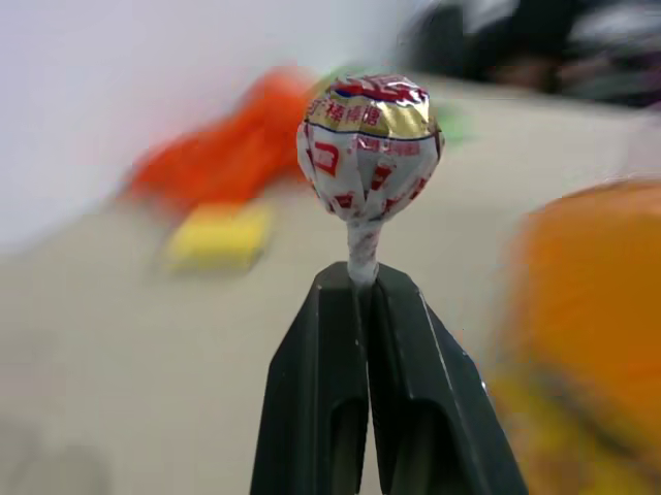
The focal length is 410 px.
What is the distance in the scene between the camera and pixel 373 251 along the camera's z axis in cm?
8.6

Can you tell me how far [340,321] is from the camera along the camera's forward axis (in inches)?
2.83

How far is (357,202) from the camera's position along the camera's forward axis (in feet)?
0.262

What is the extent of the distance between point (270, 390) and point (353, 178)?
41mm

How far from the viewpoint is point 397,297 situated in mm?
78

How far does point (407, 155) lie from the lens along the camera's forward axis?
78 millimetres

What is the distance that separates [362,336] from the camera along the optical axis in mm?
69

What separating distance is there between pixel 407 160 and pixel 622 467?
0.122 metres

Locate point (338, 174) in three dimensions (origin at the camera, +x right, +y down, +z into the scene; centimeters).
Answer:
(0.2, -1.4, 7.9)

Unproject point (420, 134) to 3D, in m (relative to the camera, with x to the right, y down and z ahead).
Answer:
(0.018, -0.022, 0.079)

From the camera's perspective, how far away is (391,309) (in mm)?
74

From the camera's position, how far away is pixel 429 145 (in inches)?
3.14

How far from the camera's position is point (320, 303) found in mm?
77

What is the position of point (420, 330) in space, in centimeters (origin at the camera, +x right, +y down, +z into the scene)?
(1.6, 1.4, 6.9)
